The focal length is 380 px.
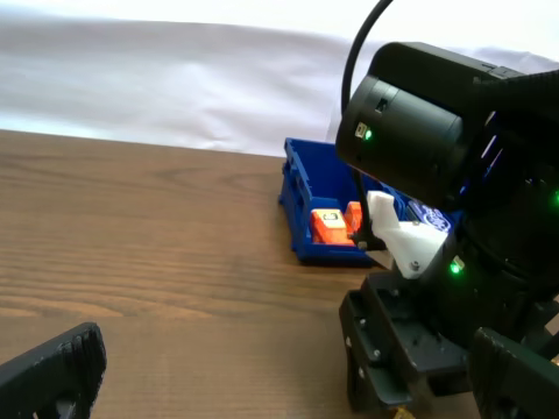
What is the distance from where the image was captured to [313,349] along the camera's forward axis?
309 mm

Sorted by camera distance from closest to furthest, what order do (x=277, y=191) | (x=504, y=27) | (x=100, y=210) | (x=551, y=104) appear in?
(x=551, y=104) → (x=100, y=210) → (x=277, y=191) → (x=504, y=27)

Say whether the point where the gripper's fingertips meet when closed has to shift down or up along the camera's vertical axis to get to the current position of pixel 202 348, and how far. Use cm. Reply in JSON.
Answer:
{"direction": "down", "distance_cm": 7.2}

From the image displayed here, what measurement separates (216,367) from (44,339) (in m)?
0.127

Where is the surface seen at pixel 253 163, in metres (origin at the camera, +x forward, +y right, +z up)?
(0.598, -0.041, 0.073)

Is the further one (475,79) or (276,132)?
(276,132)

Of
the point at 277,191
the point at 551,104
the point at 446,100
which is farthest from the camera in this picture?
the point at 277,191

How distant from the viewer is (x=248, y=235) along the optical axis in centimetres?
42.9

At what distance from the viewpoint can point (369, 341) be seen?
218 millimetres

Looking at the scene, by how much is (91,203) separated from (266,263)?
0.702ft

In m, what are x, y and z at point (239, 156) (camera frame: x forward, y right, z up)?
(0.611, -0.065, 0.085)

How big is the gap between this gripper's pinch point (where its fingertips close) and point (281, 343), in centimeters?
22.4

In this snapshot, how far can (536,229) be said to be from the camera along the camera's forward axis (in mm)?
156

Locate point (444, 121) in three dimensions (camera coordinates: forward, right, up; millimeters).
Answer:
(162, 71, 38)

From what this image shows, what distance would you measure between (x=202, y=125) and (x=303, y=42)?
19.3 cm

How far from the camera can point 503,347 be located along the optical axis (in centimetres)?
8.0

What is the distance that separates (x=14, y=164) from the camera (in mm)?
469

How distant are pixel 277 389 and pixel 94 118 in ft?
1.570

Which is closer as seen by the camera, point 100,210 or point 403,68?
point 403,68

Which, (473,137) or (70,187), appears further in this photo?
(70,187)

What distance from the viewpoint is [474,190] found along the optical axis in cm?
17.4

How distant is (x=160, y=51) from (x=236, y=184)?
0.212m

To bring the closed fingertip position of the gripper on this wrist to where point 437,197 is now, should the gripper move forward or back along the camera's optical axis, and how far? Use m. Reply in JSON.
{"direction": "forward", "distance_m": 0.073}

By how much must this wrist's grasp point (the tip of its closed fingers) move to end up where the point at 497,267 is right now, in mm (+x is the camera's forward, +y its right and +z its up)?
(75, 99, 10)

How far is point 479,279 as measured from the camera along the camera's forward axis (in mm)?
179

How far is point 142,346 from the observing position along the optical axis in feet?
0.931

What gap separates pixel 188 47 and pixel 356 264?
37.2cm
